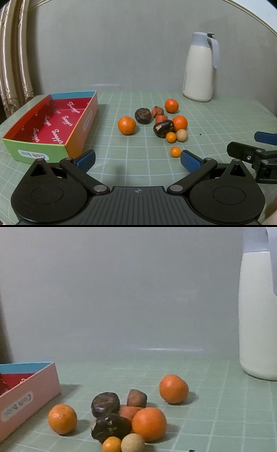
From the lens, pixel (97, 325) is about 666 millimeters away.
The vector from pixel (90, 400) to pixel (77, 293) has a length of 340 millimeters.
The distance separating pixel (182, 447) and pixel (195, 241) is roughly 420 millimeters.
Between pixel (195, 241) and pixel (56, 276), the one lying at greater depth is pixel (56, 276).
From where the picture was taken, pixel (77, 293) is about 670 millimeters away.
